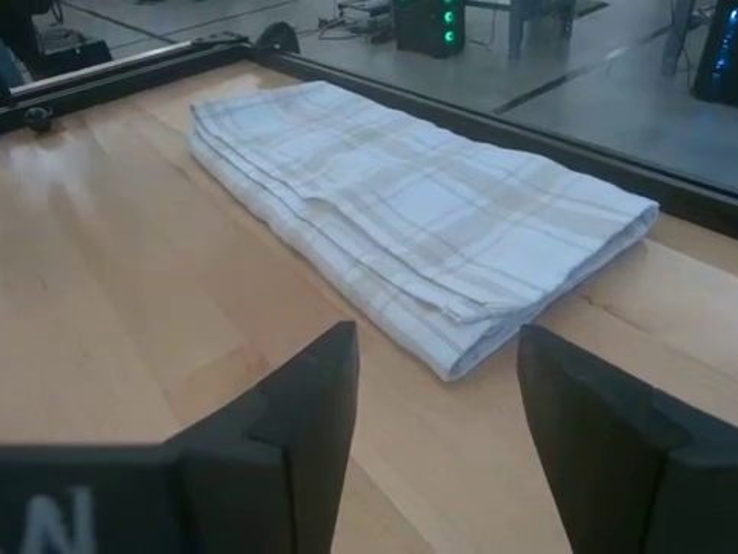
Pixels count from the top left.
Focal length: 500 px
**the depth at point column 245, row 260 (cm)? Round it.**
32 cm.

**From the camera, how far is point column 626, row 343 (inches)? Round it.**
9 in.

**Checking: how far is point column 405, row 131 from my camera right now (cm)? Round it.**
39 cm.

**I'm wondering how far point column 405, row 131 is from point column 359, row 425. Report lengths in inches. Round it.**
10 in.

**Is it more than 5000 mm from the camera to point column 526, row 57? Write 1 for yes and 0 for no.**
0

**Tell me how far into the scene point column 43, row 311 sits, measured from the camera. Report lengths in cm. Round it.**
30 cm.

